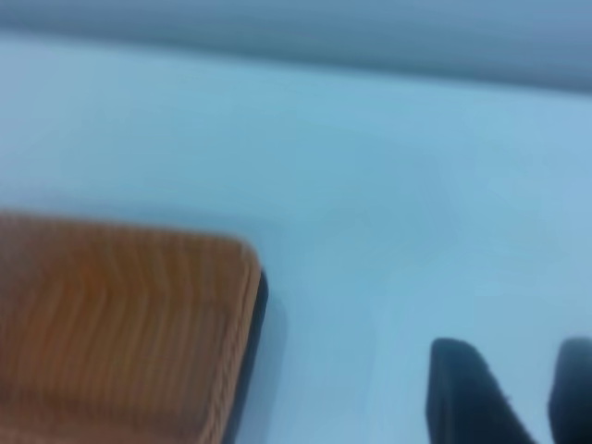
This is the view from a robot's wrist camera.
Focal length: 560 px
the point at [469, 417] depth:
0.091 m
